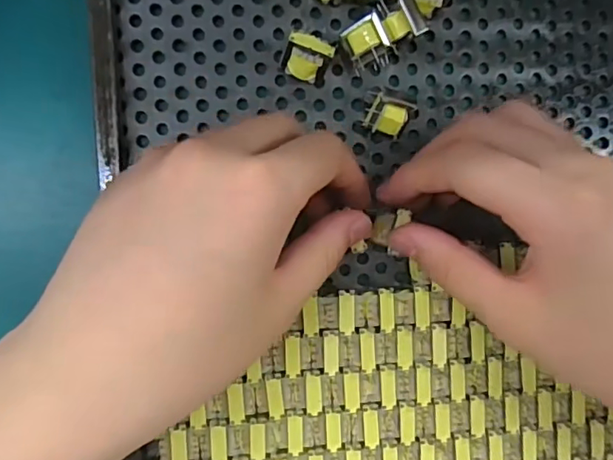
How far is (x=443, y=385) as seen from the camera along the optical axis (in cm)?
24.4

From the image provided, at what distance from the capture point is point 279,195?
0.552 ft

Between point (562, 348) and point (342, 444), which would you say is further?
point (342, 444)

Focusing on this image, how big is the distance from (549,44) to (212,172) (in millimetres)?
186

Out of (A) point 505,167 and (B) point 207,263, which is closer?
(B) point 207,263

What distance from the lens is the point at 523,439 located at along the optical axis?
9.85 inches

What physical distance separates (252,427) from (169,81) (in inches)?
6.03

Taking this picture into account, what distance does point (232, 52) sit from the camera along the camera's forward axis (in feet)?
0.78

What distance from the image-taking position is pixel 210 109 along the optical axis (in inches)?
9.35

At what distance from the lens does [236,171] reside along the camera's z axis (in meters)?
0.17

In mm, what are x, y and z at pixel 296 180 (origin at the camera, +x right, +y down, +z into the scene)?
(-3, -16, 176)

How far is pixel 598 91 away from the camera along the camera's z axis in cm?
26.3

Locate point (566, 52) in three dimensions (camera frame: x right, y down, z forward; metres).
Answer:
(0.124, -0.085, 0.259)

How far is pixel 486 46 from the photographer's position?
0.831ft

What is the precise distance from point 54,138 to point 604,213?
0.698ft

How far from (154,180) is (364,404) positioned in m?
0.14

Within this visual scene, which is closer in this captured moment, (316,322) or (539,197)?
(539,197)

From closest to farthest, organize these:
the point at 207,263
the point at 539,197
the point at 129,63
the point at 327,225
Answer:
the point at 207,263
the point at 539,197
the point at 327,225
the point at 129,63

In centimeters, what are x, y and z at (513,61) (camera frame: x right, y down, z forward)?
(9.8, -8.0, 25.6)

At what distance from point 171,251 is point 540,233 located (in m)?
0.12

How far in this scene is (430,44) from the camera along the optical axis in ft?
0.82

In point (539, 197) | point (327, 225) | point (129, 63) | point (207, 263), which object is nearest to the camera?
point (207, 263)

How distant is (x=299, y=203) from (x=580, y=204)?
9.0 centimetres
